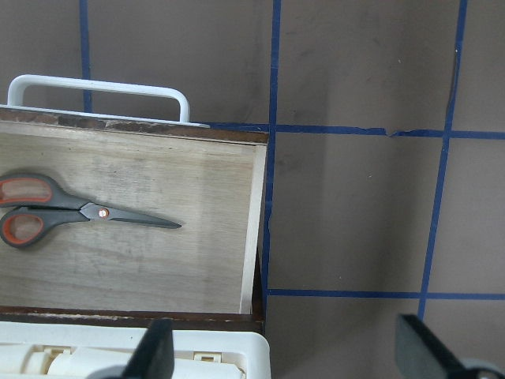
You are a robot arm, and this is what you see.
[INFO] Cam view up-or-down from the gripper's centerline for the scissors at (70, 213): up
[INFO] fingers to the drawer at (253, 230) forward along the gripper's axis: 21.2 cm
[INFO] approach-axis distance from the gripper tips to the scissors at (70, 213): 21.1 cm
